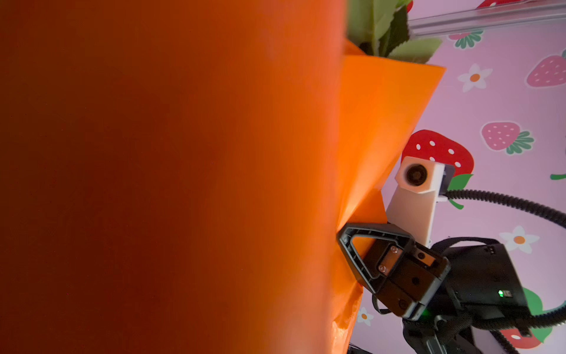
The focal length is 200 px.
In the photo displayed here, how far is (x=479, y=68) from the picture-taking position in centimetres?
50.5

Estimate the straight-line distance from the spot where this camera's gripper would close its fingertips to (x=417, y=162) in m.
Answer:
0.20

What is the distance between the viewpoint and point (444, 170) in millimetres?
194

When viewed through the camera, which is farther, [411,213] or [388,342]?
[388,342]

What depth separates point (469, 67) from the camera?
515mm

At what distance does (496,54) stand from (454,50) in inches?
3.34

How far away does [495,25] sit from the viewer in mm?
482

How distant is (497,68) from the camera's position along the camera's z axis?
48.9 cm

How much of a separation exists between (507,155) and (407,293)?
57.0 centimetres

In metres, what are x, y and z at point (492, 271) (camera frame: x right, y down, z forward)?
(0.217, 0.079, 0.195)

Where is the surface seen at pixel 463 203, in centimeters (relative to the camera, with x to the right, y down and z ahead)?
(51.7, 4.6, 53.7)

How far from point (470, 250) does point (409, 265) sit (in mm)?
89

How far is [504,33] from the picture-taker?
47.8 centimetres

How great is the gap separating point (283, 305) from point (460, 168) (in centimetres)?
67.3

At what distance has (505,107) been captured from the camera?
48.6cm

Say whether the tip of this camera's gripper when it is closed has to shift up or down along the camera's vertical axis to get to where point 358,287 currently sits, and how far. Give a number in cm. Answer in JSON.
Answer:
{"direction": "down", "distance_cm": 4.7}

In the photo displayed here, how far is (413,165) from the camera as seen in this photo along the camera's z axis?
208 millimetres

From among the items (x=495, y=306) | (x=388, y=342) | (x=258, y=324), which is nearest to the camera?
(x=258, y=324)

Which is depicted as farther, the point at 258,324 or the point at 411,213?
the point at 411,213

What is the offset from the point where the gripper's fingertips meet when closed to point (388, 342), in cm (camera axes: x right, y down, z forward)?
(39.3, 44.9, 57.7)

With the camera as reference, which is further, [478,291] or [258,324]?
[478,291]

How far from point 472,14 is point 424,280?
2.149ft

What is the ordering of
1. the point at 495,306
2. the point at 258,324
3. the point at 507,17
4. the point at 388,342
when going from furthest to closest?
the point at 388,342, the point at 507,17, the point at 495,306, the point at 258,324

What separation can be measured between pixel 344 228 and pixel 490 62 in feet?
2.20

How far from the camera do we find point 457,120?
0.53 m

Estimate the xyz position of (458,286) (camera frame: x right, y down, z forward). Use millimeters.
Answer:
(194, 99, 207)
